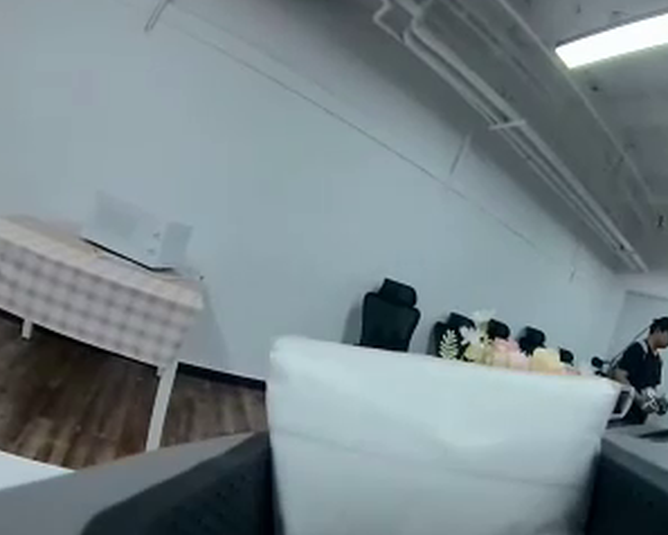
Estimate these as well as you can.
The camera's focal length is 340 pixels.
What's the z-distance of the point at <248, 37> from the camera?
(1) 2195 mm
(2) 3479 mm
(1)
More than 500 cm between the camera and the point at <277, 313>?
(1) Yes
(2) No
(2)
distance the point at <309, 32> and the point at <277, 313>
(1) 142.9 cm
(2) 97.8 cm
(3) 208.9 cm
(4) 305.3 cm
(3)
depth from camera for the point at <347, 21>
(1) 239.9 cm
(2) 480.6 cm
(1)
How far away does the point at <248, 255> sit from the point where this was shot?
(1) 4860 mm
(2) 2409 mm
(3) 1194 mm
(2)
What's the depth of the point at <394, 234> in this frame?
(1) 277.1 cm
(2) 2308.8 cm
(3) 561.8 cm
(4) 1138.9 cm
(1)
